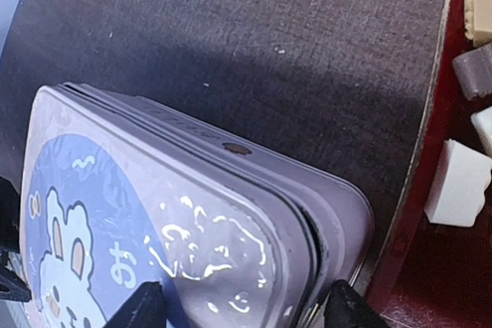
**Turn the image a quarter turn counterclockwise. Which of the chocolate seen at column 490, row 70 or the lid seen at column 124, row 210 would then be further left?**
The chocolate.

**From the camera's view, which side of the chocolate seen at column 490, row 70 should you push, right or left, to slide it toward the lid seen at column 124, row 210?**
Right.

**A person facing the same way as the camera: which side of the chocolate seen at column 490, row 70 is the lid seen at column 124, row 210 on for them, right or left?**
Left.

